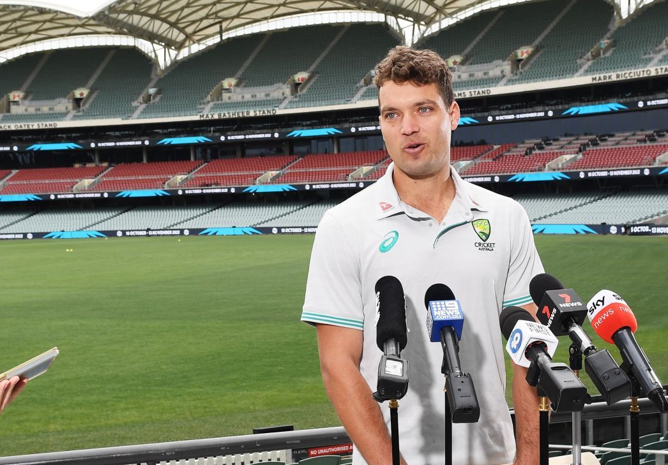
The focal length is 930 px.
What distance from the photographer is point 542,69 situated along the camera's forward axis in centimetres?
6808

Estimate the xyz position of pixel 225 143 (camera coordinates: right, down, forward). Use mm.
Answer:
(-9201, -7494, 79671)

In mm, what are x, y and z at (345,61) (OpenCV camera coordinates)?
(957, -13839, 77264)

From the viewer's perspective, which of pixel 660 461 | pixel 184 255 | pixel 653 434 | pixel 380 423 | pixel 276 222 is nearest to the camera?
pixel 380 423

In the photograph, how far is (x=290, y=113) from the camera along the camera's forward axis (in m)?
75.8

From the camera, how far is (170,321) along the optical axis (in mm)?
23992

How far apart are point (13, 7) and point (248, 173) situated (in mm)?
21569

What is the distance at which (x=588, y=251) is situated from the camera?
36.0 metres

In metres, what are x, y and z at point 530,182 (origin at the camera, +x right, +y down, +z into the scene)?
(13.44, -3.41, 64.40)

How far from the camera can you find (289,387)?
16.4m

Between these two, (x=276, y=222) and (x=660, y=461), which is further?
(x=276, y=222)

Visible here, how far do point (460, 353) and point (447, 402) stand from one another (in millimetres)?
573

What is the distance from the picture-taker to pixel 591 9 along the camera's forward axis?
70549 mm

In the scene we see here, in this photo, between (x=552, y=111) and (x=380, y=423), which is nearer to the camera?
(x=380, y=423)

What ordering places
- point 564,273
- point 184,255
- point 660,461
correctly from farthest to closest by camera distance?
point 184,255 → point 564,273 → point 660,461

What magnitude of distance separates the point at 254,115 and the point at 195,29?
10.0 m

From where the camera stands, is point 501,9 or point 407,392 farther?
point 501,9

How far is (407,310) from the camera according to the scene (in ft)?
9.20

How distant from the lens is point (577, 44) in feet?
225

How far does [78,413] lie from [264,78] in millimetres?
66162

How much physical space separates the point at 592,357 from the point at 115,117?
80.7 metres

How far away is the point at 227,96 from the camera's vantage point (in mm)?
79041

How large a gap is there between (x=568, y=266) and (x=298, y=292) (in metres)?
9.03
